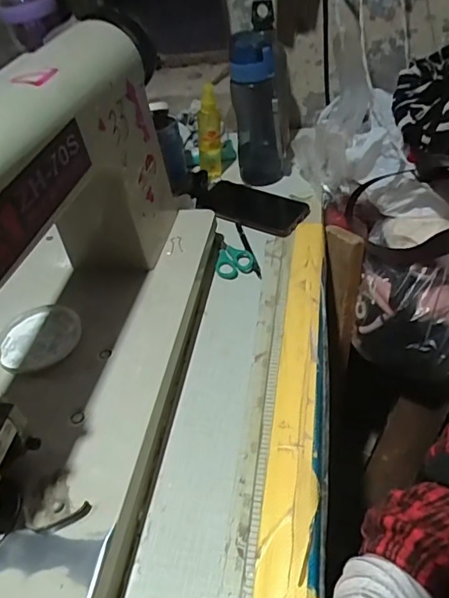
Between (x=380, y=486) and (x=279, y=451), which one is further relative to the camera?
(x=380, y=486)

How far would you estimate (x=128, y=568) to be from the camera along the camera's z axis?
1.285ft

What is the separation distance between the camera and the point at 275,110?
0.71 m

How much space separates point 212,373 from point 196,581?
208 millimetres

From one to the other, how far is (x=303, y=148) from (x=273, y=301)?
0.32 metres

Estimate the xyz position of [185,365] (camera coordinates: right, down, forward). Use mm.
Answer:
(-44, 76, 544)

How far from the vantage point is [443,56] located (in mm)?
773

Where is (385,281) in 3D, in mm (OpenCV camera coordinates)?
(233, -26, 690)

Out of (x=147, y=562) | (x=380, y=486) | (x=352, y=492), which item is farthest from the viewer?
(x=352, y=492)

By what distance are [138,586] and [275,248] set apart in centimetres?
44.3

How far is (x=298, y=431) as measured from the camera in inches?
17.84

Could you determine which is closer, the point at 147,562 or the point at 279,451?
the point at 147,562

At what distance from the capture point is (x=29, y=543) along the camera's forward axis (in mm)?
362

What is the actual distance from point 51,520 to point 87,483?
36 millimetres

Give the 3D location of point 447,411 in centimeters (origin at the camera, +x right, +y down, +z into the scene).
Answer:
(37.9, 19.1, 81.1)

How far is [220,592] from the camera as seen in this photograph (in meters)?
0.37

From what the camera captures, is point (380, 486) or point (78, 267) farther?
point (380, 486)

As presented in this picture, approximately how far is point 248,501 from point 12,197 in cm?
31.1

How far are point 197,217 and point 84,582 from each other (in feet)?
1.48

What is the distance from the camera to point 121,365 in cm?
47.6

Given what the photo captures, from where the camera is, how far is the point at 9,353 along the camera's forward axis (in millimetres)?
507

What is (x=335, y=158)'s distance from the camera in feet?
2.44

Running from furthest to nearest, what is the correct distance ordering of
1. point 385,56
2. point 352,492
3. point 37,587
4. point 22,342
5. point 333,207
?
point 352,492, point 385,56, point 333,207, point 22,342, point 37,587
